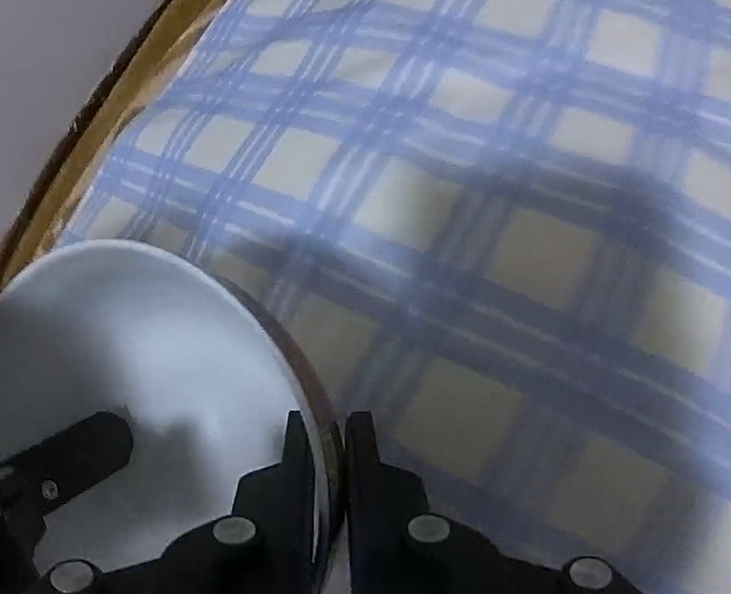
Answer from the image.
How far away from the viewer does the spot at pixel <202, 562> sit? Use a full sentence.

The range from the camera to the spot at pixel <202, 562> is 67 millimeters.

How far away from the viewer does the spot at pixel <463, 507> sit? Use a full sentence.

The range from the camera to the spot at pixel <463, 507> is 142 millimeters.

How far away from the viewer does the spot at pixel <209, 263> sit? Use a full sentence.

The range from the camera to the spot at pixel <209, 263> is 202 millimeters.

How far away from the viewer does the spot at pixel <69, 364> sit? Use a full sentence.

The range from the camera to the spot at pixel <69, 364> is 143 millimeters.

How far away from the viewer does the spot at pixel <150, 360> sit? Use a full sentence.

The range from the camera to the spot at pixel <150, 360> is 148 millimeters.

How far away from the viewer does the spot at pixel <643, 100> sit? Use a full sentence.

The range from the camera to the spot at pixel <643, 100> is 167 millimeters.

